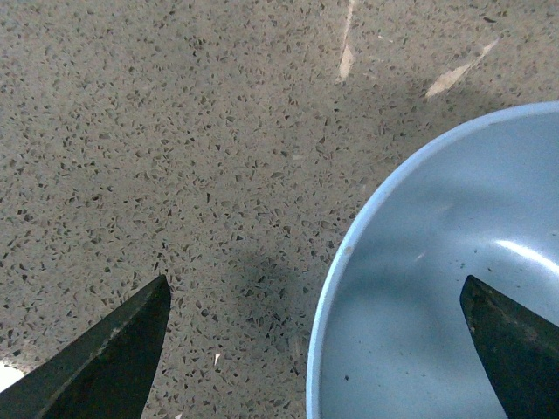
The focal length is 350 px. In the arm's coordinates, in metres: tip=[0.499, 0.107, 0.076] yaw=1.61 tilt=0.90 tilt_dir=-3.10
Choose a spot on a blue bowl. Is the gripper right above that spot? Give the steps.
Blue bowl: pixel (468, 207)
Going straight down, the gripper lands at: (309, 288)
Offset right in the picture ≈ 0.057 m
Offset up in the picture ≈ 0.030 m
Picture right, in the arm's axes = (cos(yaw), sin(yaw)) = (cos(1.61), sin(1.61)) = (-0.039, 0.999)
Picture up, in the arm's axes = (-sin(yaw), cos(yaw)) = (-0.999, -0.039)
Move = offset right * picture right + offset up * picture up = 0.057 * (-0.039, 0.999) + 0.030 * (-0.999, -0.039) = (-0.032, 0.056) m
Target = tip + move = (0.499, 0.107) + (-0.032, 0.056) = (0.467, 0.163) m
Distance to move = sqrt((-0.032)^2 + 0.056^2) = 0.064 m
Lined up (within 0.02 m)? 0.064 >= 0.02, so no
